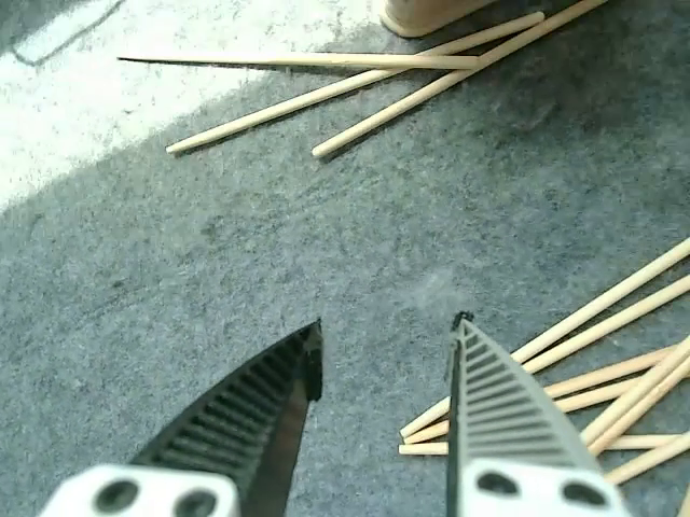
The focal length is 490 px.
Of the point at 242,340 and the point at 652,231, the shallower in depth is the point at 652,231.
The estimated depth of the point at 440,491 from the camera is 0.231 m.
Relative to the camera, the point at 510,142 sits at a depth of 0.220 m.
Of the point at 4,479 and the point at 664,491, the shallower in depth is the point at 664,491.
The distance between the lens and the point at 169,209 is 0.263 m.
